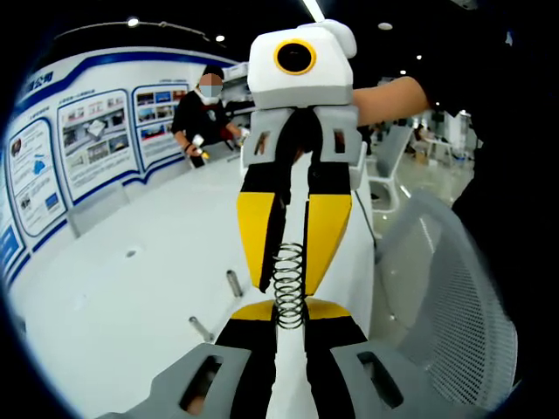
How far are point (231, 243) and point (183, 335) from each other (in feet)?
0.816

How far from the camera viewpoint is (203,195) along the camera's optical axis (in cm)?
74.0

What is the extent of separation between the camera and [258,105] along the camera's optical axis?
0.126 metres

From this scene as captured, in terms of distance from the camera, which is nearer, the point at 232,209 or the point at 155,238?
the point at 155,238

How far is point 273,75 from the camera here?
0.330 ft

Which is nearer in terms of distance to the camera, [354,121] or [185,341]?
[354,121]

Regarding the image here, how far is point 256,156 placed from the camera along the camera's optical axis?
109 millimetres

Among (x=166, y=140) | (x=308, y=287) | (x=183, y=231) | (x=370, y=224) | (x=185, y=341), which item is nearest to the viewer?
(x=308, y=287)

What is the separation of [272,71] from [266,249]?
0.373 feet

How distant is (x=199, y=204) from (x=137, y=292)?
42.7 centimetres

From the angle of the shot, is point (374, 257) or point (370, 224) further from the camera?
point (370, 224)

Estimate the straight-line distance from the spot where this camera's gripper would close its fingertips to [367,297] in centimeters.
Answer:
21.3

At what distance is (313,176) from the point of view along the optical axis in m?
0.093

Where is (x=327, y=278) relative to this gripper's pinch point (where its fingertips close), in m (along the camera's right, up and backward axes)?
(0.074, -0.057, -0.197)

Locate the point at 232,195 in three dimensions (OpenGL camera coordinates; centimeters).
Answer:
(-19.7, 6.9, -69.5)

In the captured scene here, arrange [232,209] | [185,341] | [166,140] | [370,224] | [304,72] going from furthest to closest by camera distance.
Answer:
[166,140] → [232,209] → [370,224] → [185,341] → [304,72]

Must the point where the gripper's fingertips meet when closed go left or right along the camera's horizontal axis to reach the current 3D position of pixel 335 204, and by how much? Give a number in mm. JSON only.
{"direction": "right", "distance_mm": 20}

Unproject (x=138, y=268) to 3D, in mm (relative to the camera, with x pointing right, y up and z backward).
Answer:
(-364, -137, -343)

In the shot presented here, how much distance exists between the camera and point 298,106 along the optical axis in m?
0.123

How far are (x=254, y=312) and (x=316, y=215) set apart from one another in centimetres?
6.0

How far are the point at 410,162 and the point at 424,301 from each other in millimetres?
4629

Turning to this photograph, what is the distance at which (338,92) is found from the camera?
107mm

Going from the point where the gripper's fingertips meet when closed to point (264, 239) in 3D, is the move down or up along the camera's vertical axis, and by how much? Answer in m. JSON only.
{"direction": "up", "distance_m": 0.047}

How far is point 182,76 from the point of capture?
1.796m

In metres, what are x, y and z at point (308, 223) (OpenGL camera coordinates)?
(0.011, -0.004, -0.081)

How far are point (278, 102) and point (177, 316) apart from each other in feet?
1.106

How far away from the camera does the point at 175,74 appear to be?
66.22 inches
